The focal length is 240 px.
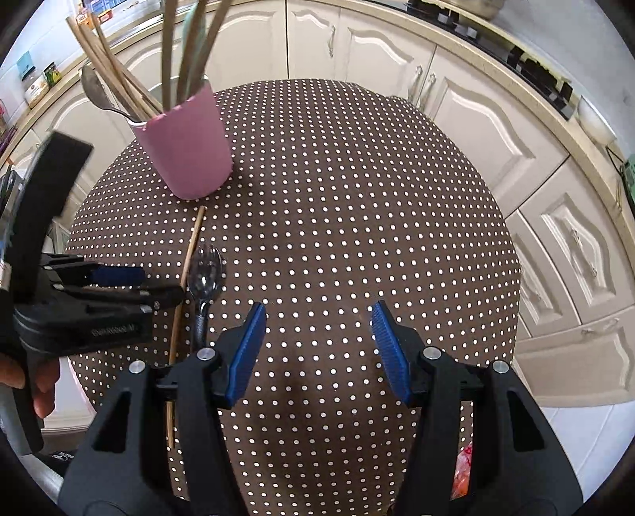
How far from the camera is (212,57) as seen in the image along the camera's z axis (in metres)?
0.771

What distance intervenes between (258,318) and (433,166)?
10.23 inches

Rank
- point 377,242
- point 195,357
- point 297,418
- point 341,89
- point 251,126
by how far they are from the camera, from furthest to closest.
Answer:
1. point 341,89
2. point 251,126
3. point 377,242
4. point 297,418
5. point 195,357

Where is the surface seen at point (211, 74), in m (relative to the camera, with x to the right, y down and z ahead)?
(-0.501, -0.790, 0.850)

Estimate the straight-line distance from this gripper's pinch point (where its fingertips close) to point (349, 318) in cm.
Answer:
6.5

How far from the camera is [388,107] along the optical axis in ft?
1.024

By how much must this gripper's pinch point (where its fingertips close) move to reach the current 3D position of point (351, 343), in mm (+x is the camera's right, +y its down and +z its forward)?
(24, 40, 49)

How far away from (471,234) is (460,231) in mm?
14

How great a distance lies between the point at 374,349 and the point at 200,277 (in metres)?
0.153

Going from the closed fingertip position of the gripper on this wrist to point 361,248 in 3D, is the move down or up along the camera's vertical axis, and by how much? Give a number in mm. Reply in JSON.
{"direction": "up", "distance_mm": 33}

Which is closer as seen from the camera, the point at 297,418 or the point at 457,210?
the point at 297,418

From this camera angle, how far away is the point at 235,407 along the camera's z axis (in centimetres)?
15.2

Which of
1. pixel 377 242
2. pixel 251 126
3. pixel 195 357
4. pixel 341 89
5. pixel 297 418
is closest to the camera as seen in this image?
pixel 195 357

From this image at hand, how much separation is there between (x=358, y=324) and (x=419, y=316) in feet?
0.175

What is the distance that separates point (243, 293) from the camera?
0.191m

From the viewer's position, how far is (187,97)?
0.141 m

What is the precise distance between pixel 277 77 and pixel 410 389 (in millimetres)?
1407

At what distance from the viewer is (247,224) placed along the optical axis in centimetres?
21.8

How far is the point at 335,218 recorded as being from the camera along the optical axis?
224 millimetres

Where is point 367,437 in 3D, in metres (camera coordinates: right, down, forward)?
(0.038, 0.153, 0.146)

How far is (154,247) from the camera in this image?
0.667ft

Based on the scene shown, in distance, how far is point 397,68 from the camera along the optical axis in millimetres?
550

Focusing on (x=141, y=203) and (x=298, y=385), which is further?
(x=141, y=203)

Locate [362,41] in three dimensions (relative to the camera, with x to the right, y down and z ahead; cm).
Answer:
(13.9, -65.6, 57.6)

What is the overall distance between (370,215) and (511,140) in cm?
46.6

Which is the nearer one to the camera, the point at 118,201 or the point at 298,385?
the point at 298,385

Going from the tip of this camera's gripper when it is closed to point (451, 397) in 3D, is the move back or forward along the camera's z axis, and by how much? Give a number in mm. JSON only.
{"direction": "back", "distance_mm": 76}
